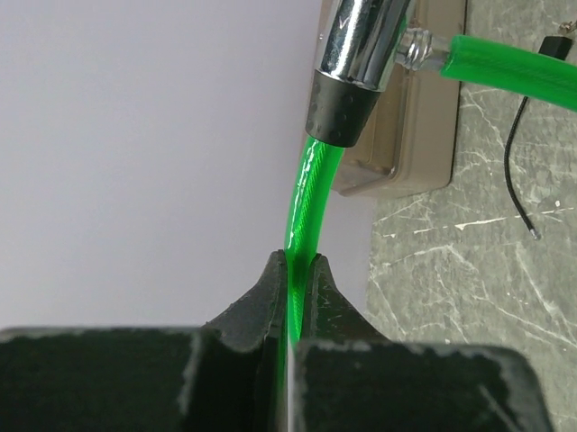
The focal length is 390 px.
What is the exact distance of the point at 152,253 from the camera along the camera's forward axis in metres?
0.727

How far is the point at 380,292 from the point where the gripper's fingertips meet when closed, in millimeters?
665

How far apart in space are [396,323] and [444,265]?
0.164 meters

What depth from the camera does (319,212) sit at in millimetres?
132

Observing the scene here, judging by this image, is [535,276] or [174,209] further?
[174,209]

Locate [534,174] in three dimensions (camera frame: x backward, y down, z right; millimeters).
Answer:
(-468, -53, 312)

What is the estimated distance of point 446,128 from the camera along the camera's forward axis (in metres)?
0.618

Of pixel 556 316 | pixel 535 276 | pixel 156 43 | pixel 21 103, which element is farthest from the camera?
pixel 156 43

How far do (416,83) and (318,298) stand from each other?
58.1 centimetres

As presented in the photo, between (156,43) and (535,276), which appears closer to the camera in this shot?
(535,276)

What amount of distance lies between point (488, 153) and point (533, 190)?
0.106 metres

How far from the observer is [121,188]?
0.722m

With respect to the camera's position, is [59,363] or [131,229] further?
[131,229]

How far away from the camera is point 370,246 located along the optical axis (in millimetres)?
846

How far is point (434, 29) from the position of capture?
0.620 metres

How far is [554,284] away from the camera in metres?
0.418

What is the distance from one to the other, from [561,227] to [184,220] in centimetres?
60.4

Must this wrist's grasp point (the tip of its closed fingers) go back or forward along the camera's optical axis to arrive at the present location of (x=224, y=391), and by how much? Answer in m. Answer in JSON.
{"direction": "back", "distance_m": 0.106}

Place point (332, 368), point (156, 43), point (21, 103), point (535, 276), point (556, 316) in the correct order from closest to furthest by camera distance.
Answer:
point (332, 368)
point (556, 316)
point (535, 276)
point (21, 103)
point (156, 43)

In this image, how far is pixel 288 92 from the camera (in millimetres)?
836

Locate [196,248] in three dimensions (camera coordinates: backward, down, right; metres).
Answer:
(-0.749, 0.062, -0.172)

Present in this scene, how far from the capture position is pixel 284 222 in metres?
0.803

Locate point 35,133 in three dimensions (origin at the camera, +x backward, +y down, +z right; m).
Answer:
(-0.691, -0.140, -0.426)

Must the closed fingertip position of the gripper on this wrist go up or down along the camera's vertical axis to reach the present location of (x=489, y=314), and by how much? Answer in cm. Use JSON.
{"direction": "down", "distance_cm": 11.4}

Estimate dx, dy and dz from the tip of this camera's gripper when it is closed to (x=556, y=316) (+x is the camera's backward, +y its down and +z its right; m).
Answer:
(-0.259, 0.094, 0.294)

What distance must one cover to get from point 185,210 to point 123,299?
0.623 feet
